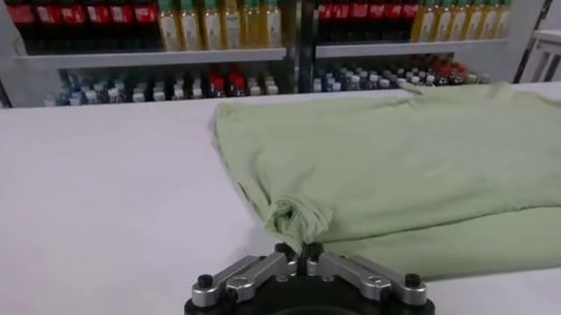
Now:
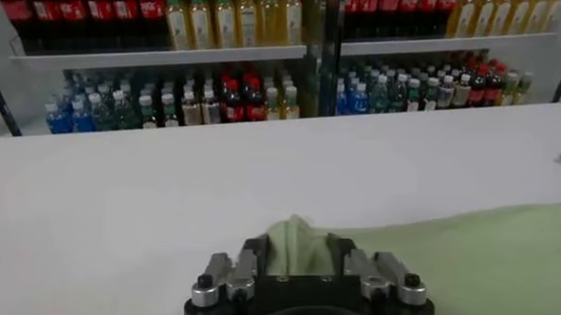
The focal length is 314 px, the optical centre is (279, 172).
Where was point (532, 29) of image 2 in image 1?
[486, 36]
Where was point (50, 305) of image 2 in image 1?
[89, 197]
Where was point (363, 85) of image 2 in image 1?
[338, 85]
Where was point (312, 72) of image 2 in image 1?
[292, 73]
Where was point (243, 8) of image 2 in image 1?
[228, 14]
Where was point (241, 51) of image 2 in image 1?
[227, 53]
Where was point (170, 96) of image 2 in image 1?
[161, 94]
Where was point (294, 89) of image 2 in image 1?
[276, 88]
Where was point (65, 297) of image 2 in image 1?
[99, 193]
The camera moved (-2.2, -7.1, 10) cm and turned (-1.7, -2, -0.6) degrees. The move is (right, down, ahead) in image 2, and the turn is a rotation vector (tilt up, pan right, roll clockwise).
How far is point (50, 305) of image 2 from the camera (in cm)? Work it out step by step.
Match in image 1: (89, 197)
Lens distortion: small
Corrected for the turn = (89, 197) rotated by (1.7, 2, 0.6) degrees = (104, 185)
Disparity in y = 185 - 305 = -120 px
Pixels from centre = 185 - 172 = 13 px
Depth = (focal length · move down - pixels from centre · move ahead) / disparity = (314 · (-7.1) - 13 · 10) / (-120) = (-2229.4 - 130) / (-120) = -2359.4 / (-120) = 19.7 cm
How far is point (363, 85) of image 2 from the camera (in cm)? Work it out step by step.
Match in image 1: (338, 85)
Lens distortion: small
Corrected for the turn = (338, 85) rotated by (1.7, 2, 0.6) degrees = (351, 75)
Disparity in x = 351 - 363 = -12 px
Pixels from centre = 351 - 279 = 72 px
Depth = (focal length · move right - pixels from centre · move ahead) / disparity = (314 · (-2.2) - 72 · 10) / (-12) = (-690.8 - 720) / (-12) = -1410.8 / (-12) = 117.6 cm
